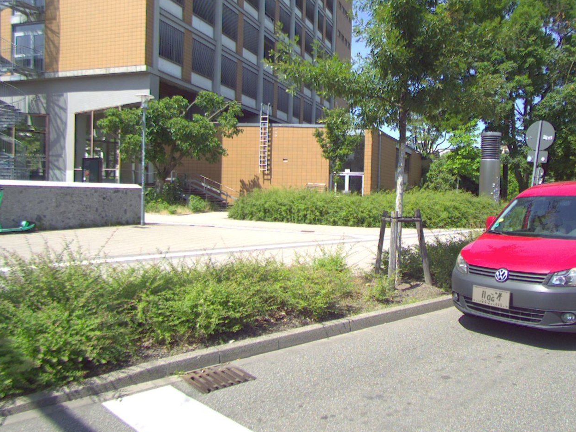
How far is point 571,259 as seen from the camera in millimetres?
4580

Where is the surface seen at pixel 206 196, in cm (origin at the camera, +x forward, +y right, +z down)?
(2645, -463, -105)

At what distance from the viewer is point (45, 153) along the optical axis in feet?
95.4

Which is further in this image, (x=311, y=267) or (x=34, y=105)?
(x=34, y=105)

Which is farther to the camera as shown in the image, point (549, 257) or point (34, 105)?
point (34, 105)

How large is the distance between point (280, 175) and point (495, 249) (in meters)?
22.9

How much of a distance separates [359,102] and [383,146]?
21721 millimetres

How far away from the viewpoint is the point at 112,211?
15028 mm

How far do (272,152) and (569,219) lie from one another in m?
21.9

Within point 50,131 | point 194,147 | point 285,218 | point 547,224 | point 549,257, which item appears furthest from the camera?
point 50,131

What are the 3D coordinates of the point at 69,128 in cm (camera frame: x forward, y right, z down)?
(2841, -1319, -512)

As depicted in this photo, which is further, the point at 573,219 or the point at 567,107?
the point at 567,107

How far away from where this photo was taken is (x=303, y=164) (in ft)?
89.8

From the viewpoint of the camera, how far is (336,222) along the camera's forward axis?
18857 mm

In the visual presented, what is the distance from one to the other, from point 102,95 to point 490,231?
86.0 ft

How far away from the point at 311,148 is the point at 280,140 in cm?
199

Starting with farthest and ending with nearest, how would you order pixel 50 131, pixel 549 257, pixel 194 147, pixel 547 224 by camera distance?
pixel 50 131
pixel 194 147
pixel 547 224
pixel 549 257

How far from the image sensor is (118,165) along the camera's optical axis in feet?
88.5

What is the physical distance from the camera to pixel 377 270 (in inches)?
299

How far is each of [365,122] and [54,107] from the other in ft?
88.6

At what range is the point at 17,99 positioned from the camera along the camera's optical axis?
2994 centimetres

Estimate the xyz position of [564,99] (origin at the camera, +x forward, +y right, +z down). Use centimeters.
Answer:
(2978, 1873, -758)

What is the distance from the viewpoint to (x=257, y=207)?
20.4m
